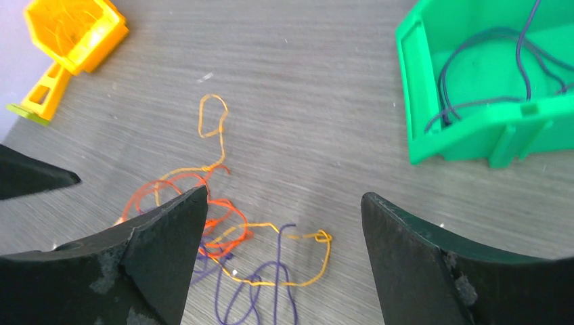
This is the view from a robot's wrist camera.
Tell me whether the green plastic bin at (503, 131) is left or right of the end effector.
Right
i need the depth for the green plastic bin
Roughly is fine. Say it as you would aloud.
Fifteen centimetres
